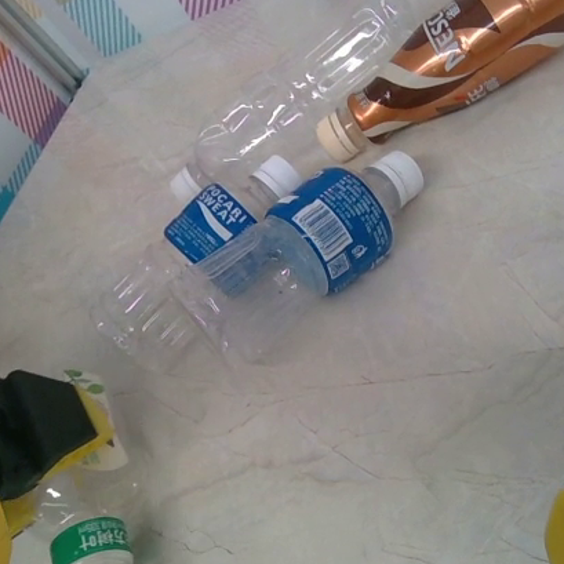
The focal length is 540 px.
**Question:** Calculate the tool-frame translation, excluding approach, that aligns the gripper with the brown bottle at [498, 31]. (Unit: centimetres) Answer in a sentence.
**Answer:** In the gripper's frame, pointing the fingers straight at the brown bottle at [498, 31] calls for a shift of 12.4 cm to the right and 8.3 cm up.

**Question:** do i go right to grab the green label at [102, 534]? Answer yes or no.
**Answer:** No.

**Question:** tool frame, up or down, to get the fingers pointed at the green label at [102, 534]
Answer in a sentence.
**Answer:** In the gripper's frame, the vertical direction toward the green label at [102, 534] is down.

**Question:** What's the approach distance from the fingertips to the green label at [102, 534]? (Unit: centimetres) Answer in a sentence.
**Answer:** The green label at [102, 534] lies ahead of the gripper tips, along the gripper axis, by 13.3 cm.

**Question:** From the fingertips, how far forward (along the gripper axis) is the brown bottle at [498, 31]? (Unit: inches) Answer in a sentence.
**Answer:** Along the gripper's pointing direction, the brown bottle at [498, 31] lies ahead of the fingertips by 10.5 in.

